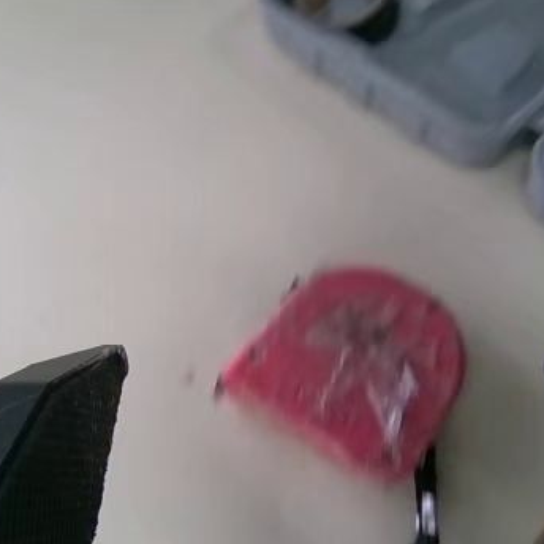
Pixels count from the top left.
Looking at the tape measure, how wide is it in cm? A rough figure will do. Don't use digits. five centimetres
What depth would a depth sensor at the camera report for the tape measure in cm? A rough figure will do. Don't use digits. seventeen centimetres
